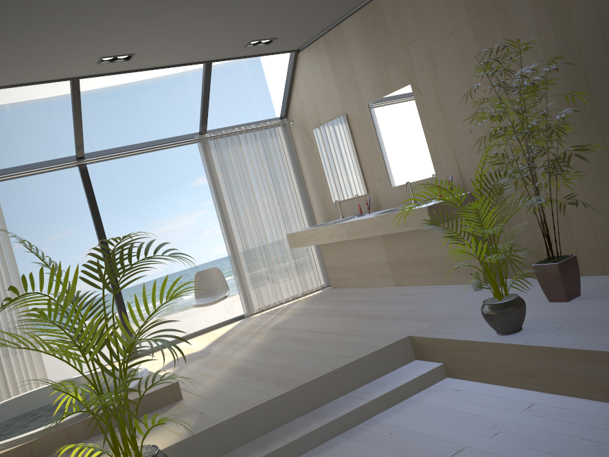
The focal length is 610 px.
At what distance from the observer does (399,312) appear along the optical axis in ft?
16.4

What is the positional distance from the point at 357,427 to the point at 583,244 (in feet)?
7.16

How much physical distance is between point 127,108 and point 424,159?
41.5 ft

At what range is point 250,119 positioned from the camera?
17.3m

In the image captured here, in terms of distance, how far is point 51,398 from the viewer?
5174 millimetres

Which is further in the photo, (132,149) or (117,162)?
(117,162)

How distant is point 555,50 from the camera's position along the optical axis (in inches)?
166

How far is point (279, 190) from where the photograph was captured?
7.12 metres

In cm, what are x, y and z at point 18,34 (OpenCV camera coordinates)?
(-202, -137, 419)

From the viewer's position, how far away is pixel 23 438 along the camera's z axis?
374cm

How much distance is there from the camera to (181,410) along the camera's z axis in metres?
3.94

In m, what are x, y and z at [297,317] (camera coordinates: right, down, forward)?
(-0.07, 0.87, 6.01)

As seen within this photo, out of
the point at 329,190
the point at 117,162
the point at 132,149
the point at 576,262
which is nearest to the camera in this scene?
the point at 576,262

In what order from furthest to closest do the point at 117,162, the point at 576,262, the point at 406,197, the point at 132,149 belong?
the point at 117,162, the point at 132,149, the point at 406,197, the point at 576,262

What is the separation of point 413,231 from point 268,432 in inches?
108

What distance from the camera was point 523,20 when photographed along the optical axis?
4.36 meters

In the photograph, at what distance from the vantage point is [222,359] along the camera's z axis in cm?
511

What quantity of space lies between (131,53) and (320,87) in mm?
2166

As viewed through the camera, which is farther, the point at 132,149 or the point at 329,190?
the point at 329,190

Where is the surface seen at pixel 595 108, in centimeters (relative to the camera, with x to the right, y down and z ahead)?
(196, -81, 410)

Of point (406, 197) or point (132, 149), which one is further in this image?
point (132, 149)

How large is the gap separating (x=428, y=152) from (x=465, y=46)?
1.04 metres

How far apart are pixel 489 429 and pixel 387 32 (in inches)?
147
